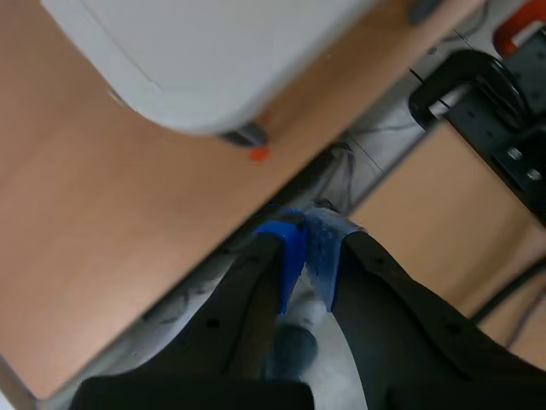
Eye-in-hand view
### Give me the range from the camera to the surface at (474, 72). In millimetres, please. Roughly is fine.
356

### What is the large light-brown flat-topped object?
Table

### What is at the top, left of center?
A white object with rounded corners

### Of the surface at (379, 42) and the desk at (128, 179), which has the smaller depth?
surface at (379, 42)

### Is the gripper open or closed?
Closed, with its tips together

### Is the surface at (290, 240) nearer than 220 mm to the camera or not? (yes/no)
yes

### What depth would a depth sensor at the camera report for the surface at (469, 74) (millimetres)? Roughly is fine.
365

